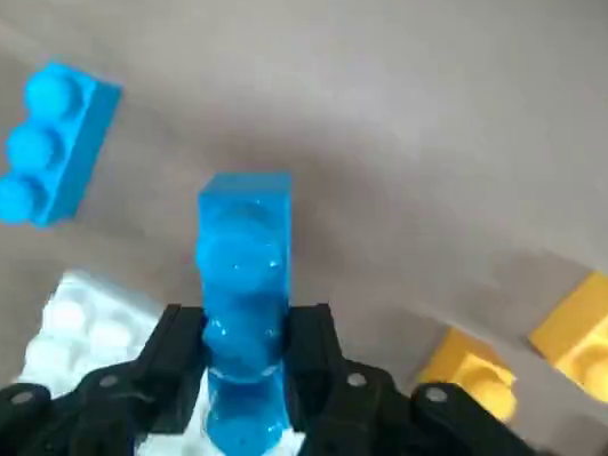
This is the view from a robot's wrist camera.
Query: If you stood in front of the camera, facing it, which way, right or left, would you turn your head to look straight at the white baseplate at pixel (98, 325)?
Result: right
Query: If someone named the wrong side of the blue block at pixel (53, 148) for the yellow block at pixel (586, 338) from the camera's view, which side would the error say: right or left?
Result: left
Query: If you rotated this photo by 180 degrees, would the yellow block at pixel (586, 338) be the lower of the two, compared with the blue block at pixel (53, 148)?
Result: no
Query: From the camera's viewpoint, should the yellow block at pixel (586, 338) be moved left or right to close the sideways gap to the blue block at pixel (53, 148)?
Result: left
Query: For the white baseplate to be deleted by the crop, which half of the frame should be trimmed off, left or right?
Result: left
